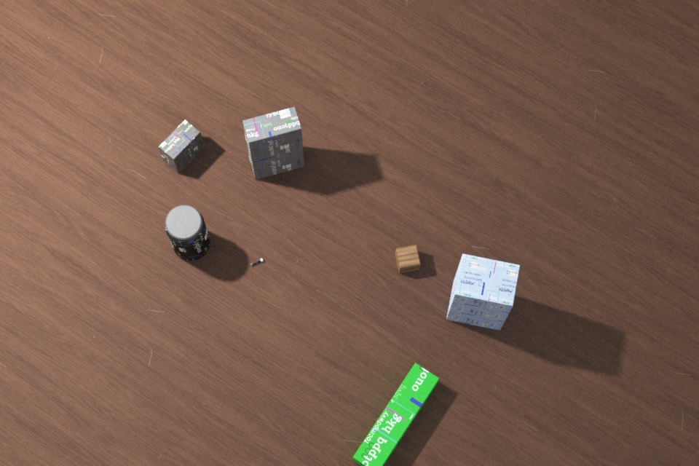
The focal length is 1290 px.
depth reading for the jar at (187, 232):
6.7 feet
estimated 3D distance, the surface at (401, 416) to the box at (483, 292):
0.8 feet
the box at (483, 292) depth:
6.5 feet
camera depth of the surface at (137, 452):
6.8 feet
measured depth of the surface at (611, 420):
6.8 feet
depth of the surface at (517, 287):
7.1 feet
